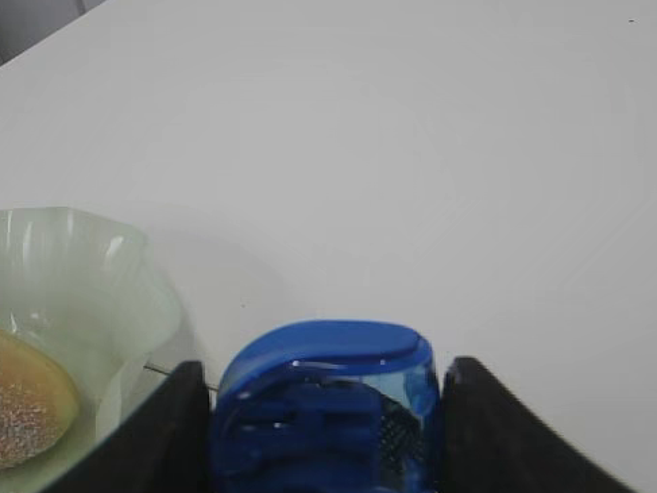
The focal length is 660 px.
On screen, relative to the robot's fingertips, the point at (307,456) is lower.
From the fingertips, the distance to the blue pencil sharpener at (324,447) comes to 1.3 centimeters.
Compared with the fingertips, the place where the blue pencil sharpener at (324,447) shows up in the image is lower.
